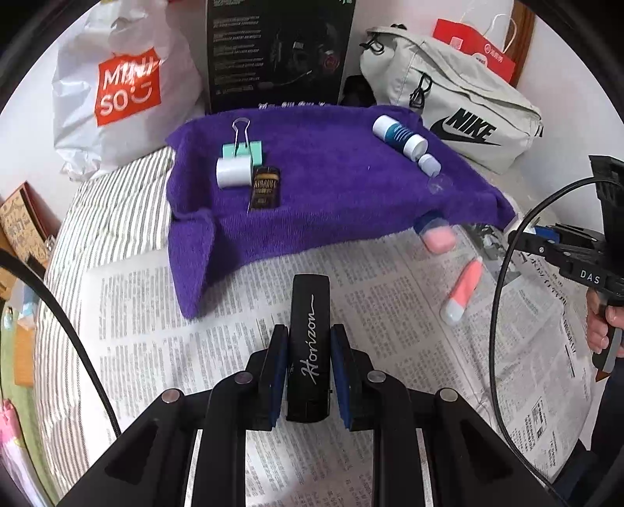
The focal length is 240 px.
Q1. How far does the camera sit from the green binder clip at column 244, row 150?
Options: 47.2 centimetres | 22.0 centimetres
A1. 22.0 centimetres

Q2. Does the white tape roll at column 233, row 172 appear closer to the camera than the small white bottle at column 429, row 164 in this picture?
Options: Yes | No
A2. Yes

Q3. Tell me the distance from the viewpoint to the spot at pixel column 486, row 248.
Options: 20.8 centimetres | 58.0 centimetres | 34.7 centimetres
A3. 20.8 centimetres

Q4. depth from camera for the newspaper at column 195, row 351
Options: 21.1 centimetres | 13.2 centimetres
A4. 13.2 centimetres

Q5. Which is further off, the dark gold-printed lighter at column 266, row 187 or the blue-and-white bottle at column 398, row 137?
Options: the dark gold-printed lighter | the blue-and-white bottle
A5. the blue-and-white bottle

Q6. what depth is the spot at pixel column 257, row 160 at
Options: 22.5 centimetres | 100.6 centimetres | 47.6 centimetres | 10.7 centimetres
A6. 22.5 centimetres

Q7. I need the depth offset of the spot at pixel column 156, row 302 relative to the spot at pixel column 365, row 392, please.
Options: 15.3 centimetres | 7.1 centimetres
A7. 7.1 centimetres

